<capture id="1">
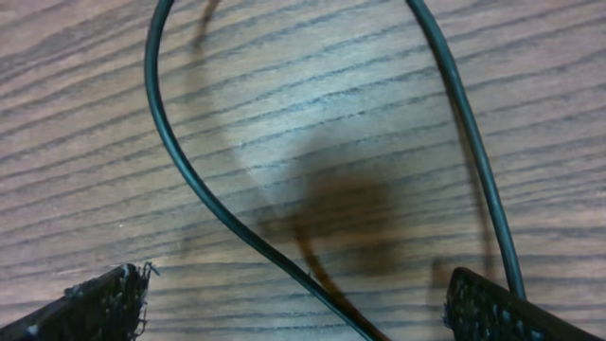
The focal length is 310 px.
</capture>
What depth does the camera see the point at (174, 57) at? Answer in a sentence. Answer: The estimated depth of the point at (174, 57) from the camera is 4.9 inches.
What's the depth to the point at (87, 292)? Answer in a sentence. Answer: The camera sees the point at (87, 292) at a depth of 2.8 inches.
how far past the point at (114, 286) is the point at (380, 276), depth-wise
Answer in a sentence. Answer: The distance from the camera to the point at (380, 276) exceeds that to the point at (114, 286) by 1.5 inches.
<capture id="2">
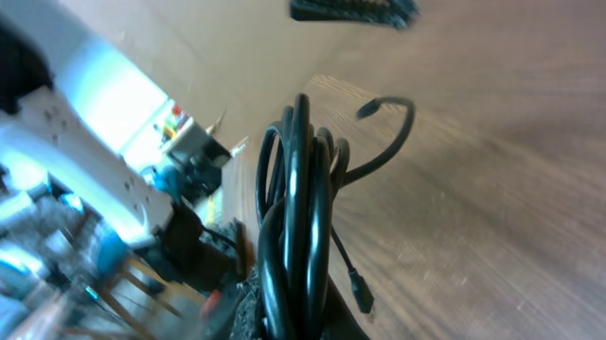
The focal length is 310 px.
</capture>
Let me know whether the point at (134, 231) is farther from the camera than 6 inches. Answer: Yes
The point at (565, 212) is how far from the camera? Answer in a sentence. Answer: From where the picture was taken, the point at (565, 212) is about 9.3 inches away.
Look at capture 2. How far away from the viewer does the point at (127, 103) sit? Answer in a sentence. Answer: The distance from the camera to the point at (127, 103) is 165.1 inches.
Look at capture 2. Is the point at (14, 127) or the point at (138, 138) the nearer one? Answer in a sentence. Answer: Between the point at (14, 127) and the point at (138, 138), the one that comes first in depth is the point at (14, 127).
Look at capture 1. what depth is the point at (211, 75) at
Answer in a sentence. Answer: The distance from the camera to the point at (211, 75) is 4.8 inches.
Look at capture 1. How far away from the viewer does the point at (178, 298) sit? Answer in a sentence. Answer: Judging by eye, the point at (178, 298) is 4.9 inches from the camera.
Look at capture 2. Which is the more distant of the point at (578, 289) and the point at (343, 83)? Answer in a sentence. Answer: Of the two, the point at (578, 289) and the point at (343, 83), the farther is the point at (343, 83).
